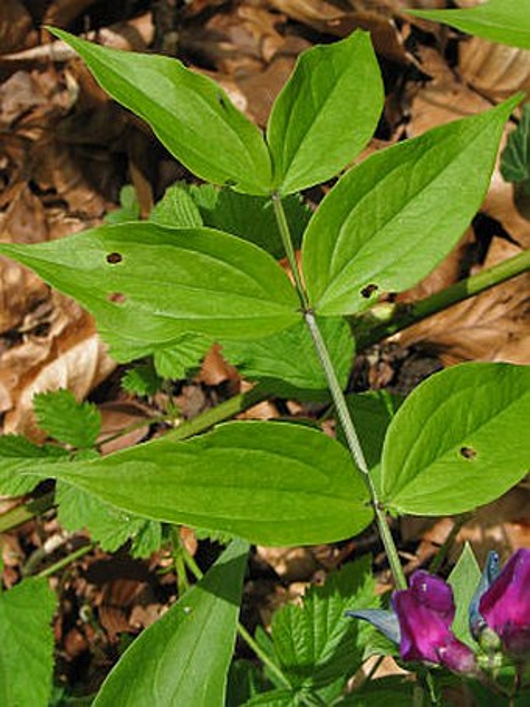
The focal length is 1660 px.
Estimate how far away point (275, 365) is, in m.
0.33
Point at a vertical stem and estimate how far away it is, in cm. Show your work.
Position in the image: (337, 395)
Opposite edges: (272, 195), (402, 586)
Apparent span = sqrt((402 - 272)^2 + (586 - 195)^2) = 412 px
Physical span: about 7.0 cm
Depth = focal length * physical span / apparent span = 1660 * 7.0 / 412 = 28.2 cm
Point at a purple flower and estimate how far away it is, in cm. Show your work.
Position in the image: (431, 625)
Opposite edges: (410, 578), (454, 671)
Apparent span = sqrt((454 - 410)^2 + (671 - 578)^2) = 103 px
Physical span: about 1.5 cm
Depth = focal length * physical span / apparent span = 1660 * 1.5 / 103 = 24.2 cm
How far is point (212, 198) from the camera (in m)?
0.35
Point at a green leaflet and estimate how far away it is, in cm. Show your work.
Position in the image: (236, 484)
Opposite edges: (30, 472), (367, 493)
Apparent span = sqrt((367 - 30)^2 + (493 - 472)^2) = 338 px
Physical span: about 5.4 cm
Depth = focal length * physical span / apparent span = 1660 * 5.4 / 338 = 26.5 cm
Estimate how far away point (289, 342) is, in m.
0.33
